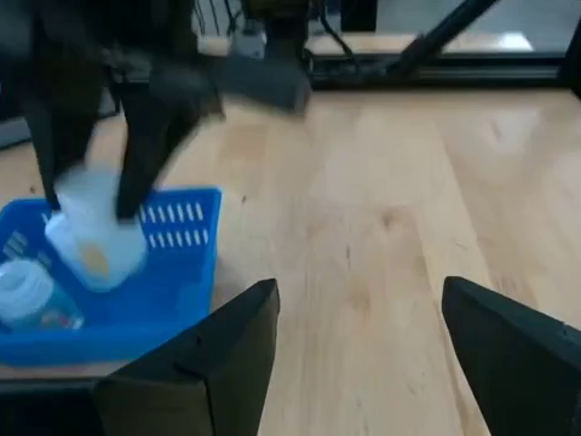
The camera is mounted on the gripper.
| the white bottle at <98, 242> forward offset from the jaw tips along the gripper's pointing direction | 8.7 cm |
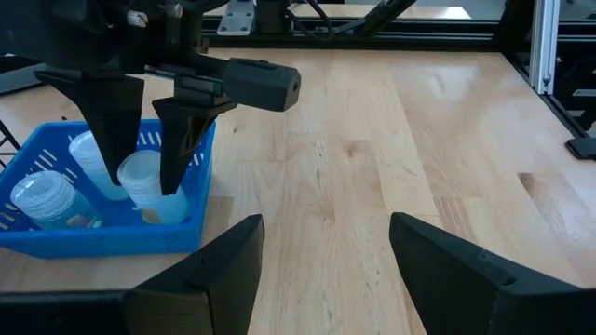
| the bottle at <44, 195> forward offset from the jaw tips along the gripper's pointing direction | 8.6 cm |
